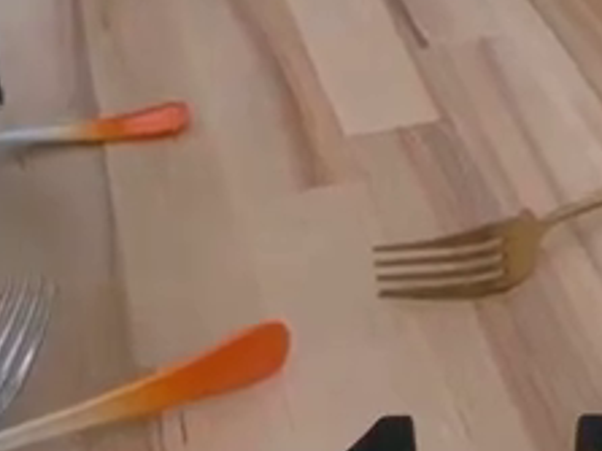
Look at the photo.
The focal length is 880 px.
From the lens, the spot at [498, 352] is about 11.1 inches away.
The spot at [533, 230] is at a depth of 12.0 inches.
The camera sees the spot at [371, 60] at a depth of 15.6 inches.
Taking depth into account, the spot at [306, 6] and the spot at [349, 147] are 4.0 inches apart.
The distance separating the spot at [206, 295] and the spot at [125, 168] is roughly 2.9 inches.
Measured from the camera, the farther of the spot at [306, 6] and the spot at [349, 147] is the spot at [306, 6].
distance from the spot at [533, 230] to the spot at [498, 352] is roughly 1.9 inches
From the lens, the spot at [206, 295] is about 12.1 inches away.
